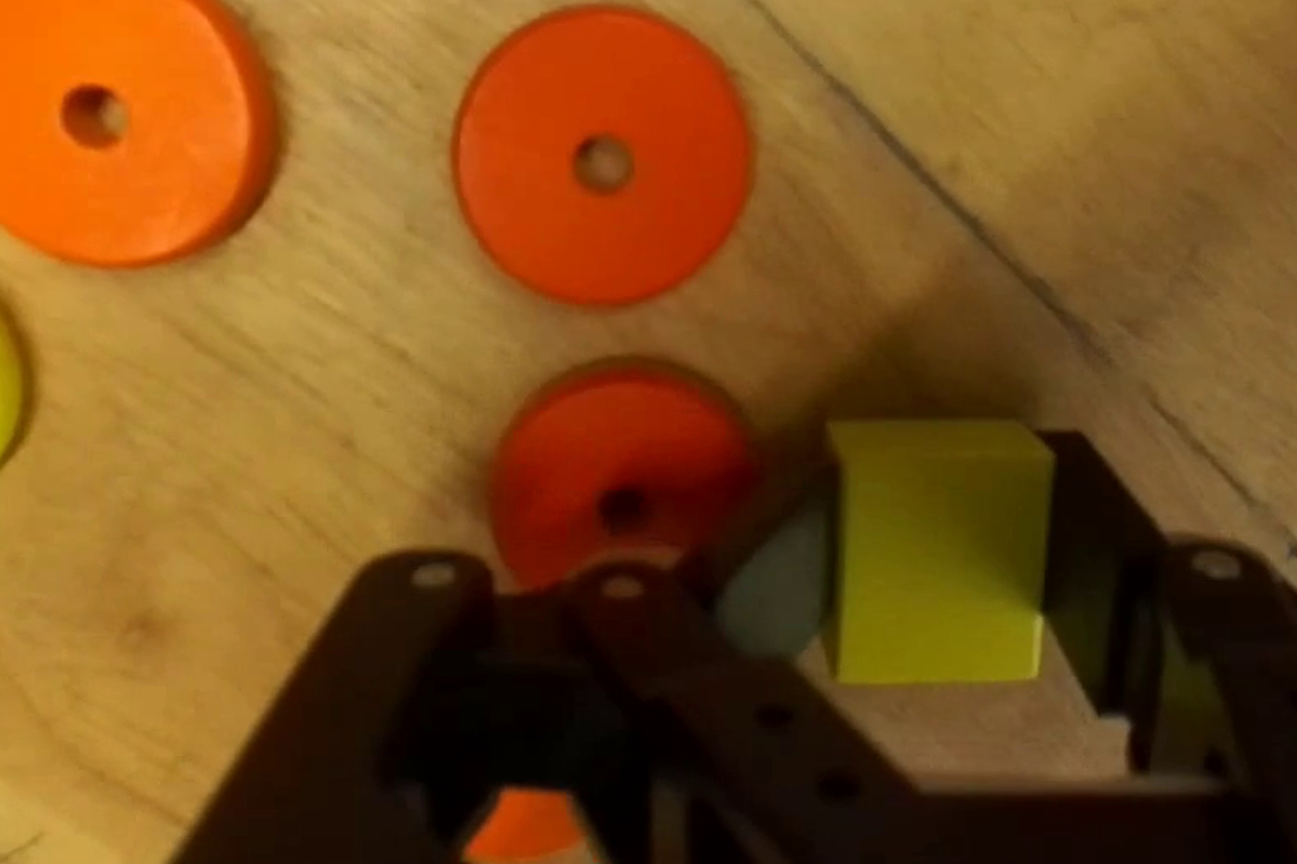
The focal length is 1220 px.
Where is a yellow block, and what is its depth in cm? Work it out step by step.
Pixel: (945, 482)
Endpoints: (941, 421), (941, 682)
Apparent span = 682 − 421 = 261 px
True span ≈ 3.3 cm
Depth = focal length × true span / apparent span = 1220 × 3.3 / 261 = 15.4 cm
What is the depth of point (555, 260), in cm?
14.9
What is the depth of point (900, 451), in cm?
15.1
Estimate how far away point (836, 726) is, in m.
0.094
